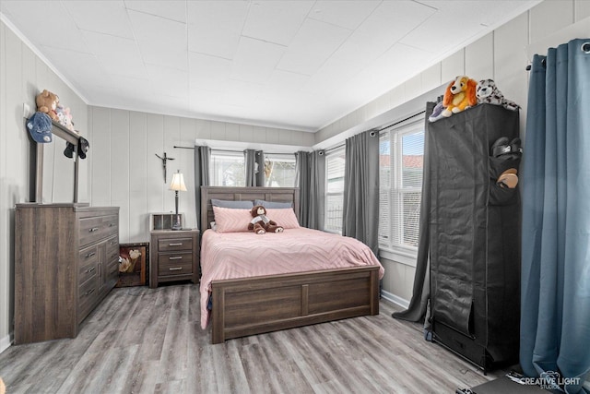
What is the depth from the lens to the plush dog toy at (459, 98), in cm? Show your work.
Opposite edges: (459, 76), (459, 112)
Physical size across the view ≈ 26.5 cm
Size in pixels = 112 - 76 = 36 px
Focal length ≈ 280 px
Distance from the camera = focal length * physical size / size in pixels = 280 * 26.5 / 36 = 206.1 cm
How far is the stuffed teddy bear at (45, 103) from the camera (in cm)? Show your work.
Opposite edges: (43, 89), (58, 121)
Physical size across the view ≈ 31.5 cm
Size in pixels = sqrt((58 - 43)^2 + (121 - 89)^2) = 35 px
Distance from the camera = focal length * physical size / size in pixels = 280 * 31.5 / 35 = 252.0 cm
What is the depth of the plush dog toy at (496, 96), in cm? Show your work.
Opposite edges: (476, 97), (519, 105)
Physical size across the view ≈ 29.8 cm
Size in pixels = sqrt((519 - 476)^2 + (105 - 97)^2) = 44 px
Distance from the camera = focal length * physical size / size in pixels = 280 * 29.8 / 44 = 189.6 cm
